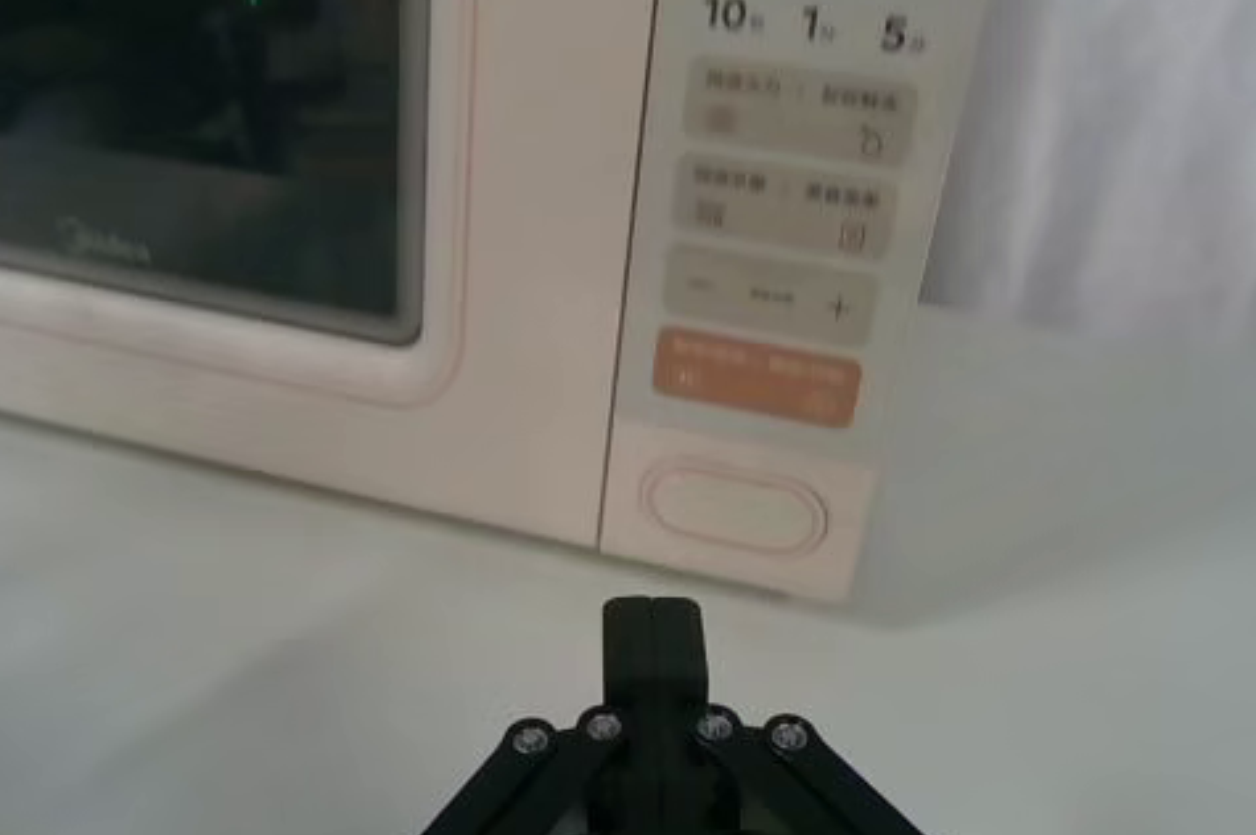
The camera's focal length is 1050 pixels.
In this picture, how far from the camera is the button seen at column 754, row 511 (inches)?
12.6 in, roughly.
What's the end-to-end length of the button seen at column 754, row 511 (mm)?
Around 57 mm long.
